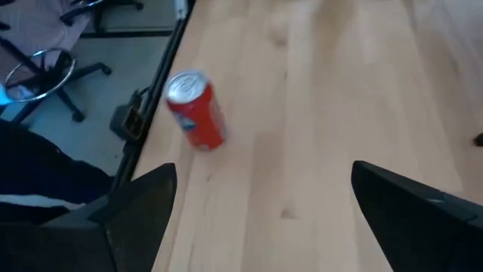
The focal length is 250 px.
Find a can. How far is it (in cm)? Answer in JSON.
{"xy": [193, 106], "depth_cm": 29.8}
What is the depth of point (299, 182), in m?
0.352
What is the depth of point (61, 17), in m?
2.069
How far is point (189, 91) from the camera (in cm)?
30.1
